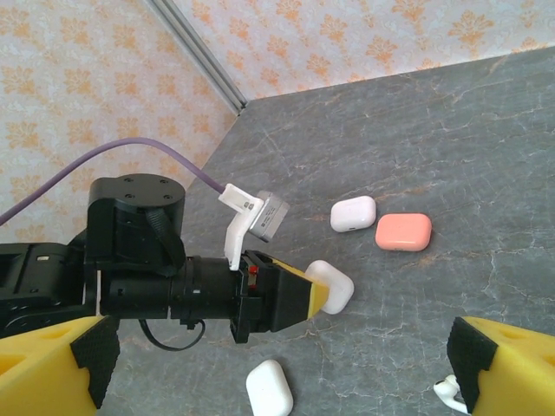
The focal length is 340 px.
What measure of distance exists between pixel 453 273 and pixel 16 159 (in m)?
0.71

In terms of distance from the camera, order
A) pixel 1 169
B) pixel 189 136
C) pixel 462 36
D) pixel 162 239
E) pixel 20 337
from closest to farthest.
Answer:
pixel 20 337 < pixel 162 239 < pixel 462 36 < pixel 1 169 < pixel 189 136

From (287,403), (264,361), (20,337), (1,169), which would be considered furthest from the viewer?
(1,169)

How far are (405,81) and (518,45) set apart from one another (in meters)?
0.16

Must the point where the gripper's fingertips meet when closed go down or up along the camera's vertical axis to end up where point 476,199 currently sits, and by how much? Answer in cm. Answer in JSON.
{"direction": "up", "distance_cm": 4.1}

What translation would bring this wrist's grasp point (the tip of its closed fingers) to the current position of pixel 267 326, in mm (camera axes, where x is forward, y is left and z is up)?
(215, 13, -75)

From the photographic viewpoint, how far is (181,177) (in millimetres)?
837

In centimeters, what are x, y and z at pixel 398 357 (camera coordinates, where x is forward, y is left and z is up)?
(31.7, -11.1, -14.4)

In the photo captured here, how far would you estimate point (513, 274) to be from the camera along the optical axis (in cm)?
30.7

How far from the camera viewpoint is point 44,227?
64.0cm

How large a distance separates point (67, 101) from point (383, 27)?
0.60 meters

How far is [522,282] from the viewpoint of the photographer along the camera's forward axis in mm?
300

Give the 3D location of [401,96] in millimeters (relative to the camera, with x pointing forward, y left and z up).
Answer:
(548, -195, 176)

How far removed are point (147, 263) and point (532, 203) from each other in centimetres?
36.6

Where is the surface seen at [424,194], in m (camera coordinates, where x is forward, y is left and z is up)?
(0.411, -0.174, 0.013)

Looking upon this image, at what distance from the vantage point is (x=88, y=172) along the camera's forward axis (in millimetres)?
687

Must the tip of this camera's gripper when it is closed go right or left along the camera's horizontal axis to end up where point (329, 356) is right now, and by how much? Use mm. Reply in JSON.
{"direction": "right", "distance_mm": 50}

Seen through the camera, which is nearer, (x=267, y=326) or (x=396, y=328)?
(x=267, y=326)

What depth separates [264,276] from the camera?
11.65 inches

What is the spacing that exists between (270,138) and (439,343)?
0.50 m

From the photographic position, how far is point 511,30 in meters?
0.47

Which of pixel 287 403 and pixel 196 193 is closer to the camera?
pixel 287 403

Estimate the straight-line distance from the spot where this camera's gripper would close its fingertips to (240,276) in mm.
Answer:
203

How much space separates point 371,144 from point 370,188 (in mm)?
90

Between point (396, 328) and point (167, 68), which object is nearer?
point (396, 328)

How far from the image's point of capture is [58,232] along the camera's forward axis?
658mm

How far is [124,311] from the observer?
0.881 feet
